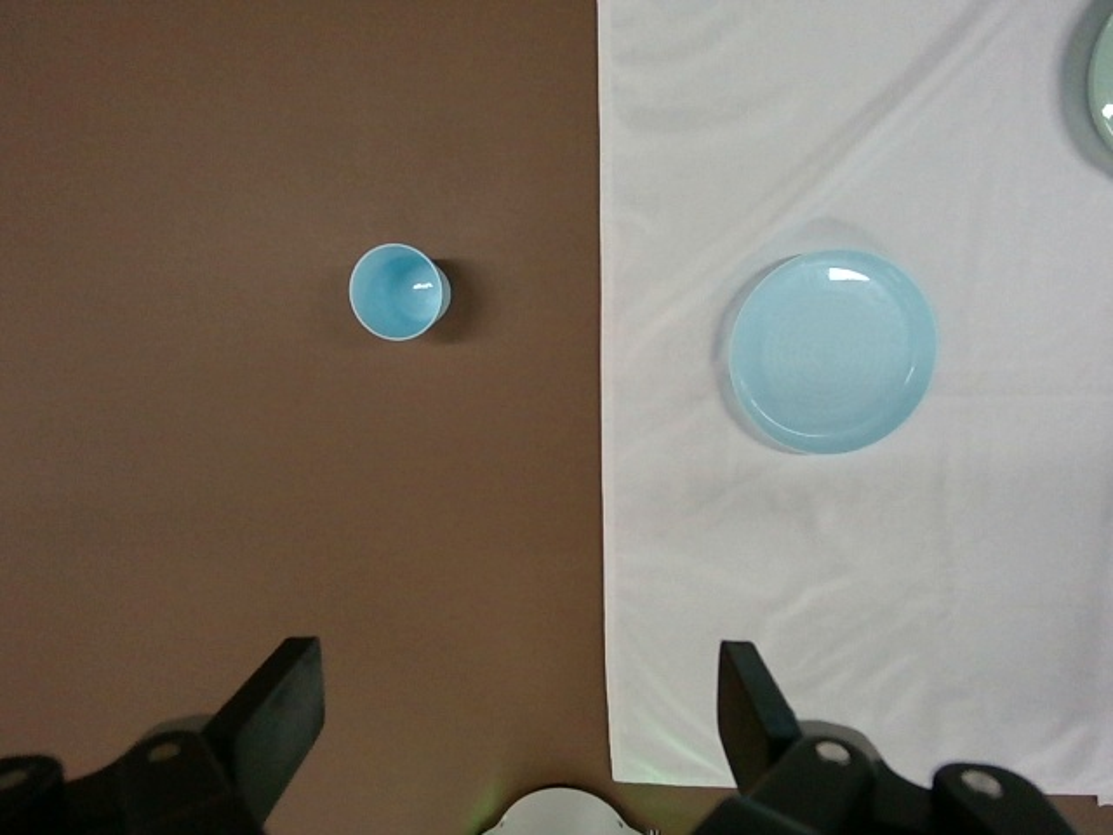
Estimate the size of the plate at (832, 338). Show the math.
Physical size ≈ 18.5 cm
Opposite edges: (729, 352), (934, 352)
Size in the image = 934 − 729 = 205 px
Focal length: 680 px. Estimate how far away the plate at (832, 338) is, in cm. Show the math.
Depth = focal length × physical size / size in the image = 680 × 18.5 / 205 = 61.4 cm
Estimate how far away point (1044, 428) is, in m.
0.62
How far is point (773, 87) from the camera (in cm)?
57.7
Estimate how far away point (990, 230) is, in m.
0.59
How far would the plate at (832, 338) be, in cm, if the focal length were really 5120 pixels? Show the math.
Depth = focal length × physical size / size in the image = 5120 × 18.5 / 205 = 462.0 cm
